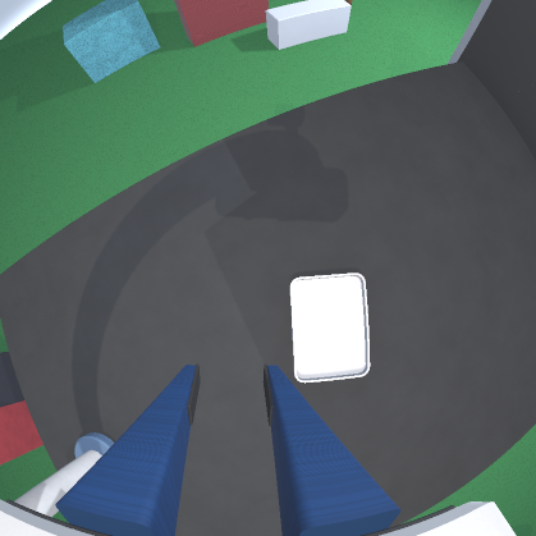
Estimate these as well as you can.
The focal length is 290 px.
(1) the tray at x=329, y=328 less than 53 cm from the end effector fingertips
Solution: Yes.
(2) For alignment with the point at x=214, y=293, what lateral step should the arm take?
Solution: 3 cm to the left.
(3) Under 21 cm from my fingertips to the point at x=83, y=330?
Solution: No.
